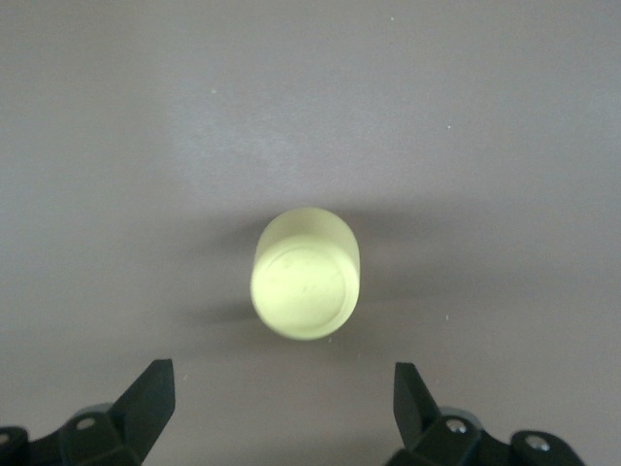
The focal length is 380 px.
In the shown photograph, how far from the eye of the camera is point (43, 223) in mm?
267

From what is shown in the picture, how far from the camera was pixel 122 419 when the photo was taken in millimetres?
113

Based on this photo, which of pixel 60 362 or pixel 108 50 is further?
pixel 60 362

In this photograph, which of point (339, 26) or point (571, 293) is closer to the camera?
point (339, 26)

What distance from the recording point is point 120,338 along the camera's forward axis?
278 millimetres

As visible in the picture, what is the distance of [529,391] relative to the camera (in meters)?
0.285

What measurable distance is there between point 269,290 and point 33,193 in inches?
7.84

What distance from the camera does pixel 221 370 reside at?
281mm

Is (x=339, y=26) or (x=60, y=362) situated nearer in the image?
(x=339, y=26)

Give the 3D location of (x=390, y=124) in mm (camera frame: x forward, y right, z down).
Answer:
(259, 54, -76)

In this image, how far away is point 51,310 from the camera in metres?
0.275

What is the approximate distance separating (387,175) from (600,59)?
0.164 meters

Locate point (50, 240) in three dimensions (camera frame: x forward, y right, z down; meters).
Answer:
(0.269, -0.189, 0.004)

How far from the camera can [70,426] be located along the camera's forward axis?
0.340 feet

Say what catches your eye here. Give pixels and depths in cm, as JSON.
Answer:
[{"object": "yellow cup", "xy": [305, 275], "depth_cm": 19.1}]

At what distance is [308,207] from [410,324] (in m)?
0.115

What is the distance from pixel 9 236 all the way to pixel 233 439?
0.223 meters

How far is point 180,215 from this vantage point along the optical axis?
26.7 cm
